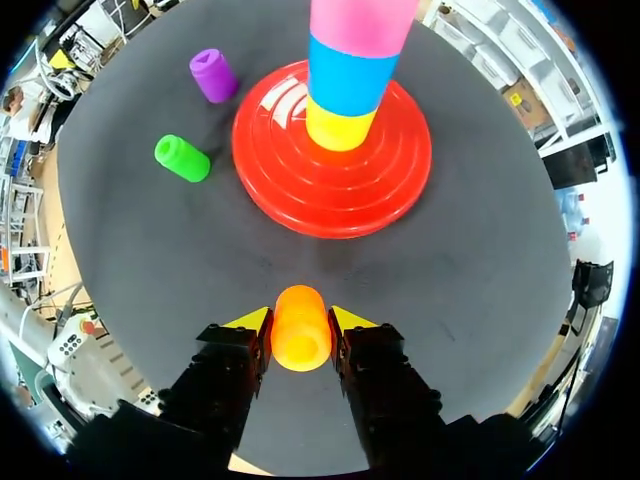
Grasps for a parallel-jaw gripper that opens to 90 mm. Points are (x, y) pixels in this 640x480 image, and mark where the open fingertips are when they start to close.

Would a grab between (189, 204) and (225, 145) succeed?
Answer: No

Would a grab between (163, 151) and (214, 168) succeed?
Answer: Yes

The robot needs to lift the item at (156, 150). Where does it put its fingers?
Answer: [[172, 185], [202, 137]]

